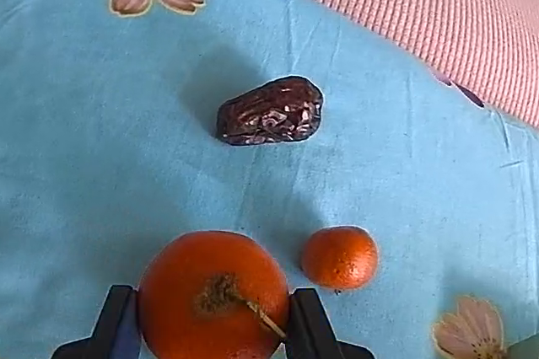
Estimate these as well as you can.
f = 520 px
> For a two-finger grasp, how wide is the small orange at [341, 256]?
35 millimeters
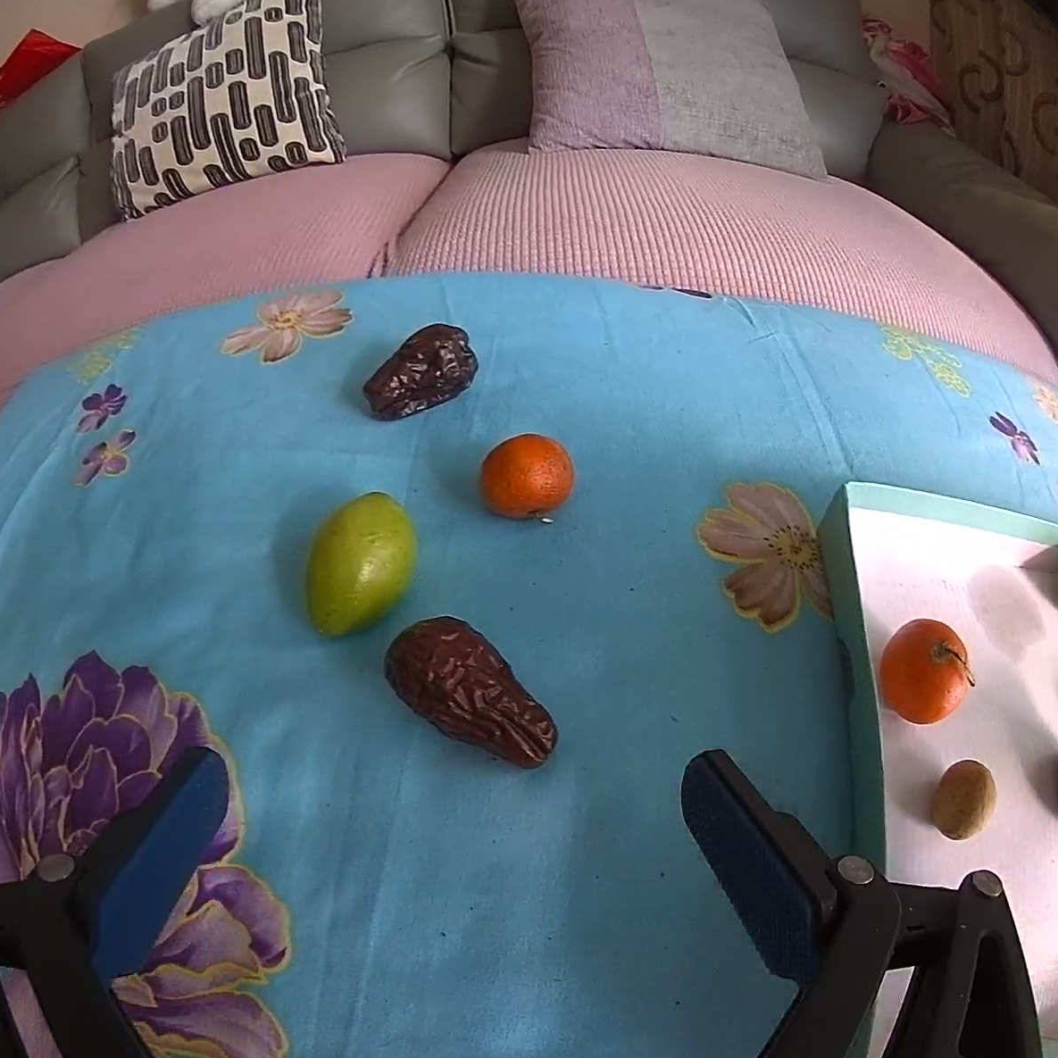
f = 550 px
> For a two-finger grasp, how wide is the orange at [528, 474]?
34 millimeters
